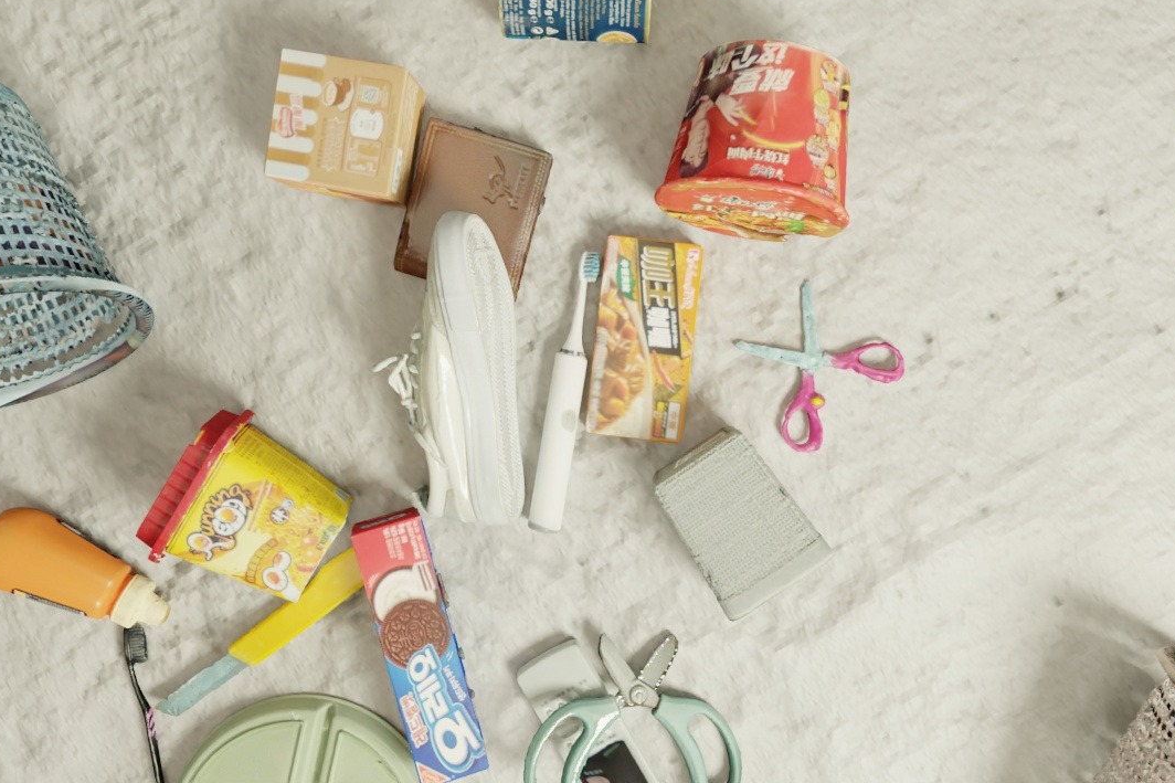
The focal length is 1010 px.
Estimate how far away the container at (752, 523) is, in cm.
75.8
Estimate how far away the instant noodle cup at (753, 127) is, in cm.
72.1
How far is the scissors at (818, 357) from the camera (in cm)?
78.4
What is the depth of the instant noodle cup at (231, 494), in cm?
77.0
